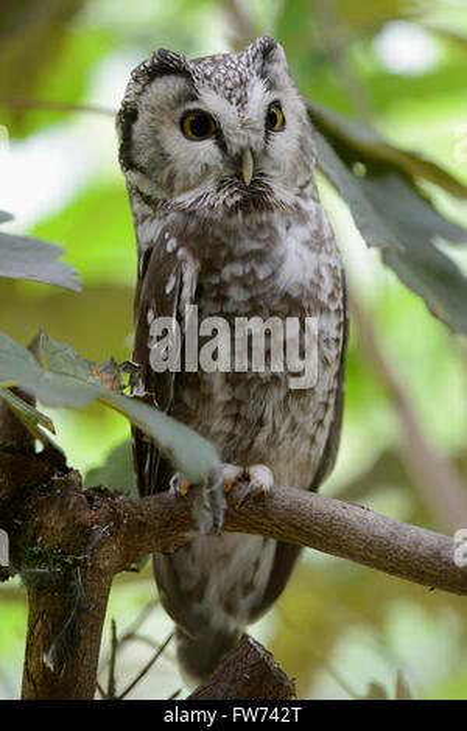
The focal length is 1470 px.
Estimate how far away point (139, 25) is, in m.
0.807
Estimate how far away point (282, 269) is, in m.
0.570
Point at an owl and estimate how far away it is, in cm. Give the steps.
Pixel: (229, 269)
Edge pixels: (215, 666), (224, 55)
Size in the image = sqrt((224 - 215)**2 + (666 - 55)**2) = 611 px
Actual size ~ 24.0 cm
Depth = focal length * actual size / size in the image = 1470 * 24.0 / 611 = 57.7 cm
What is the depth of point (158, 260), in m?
0.576
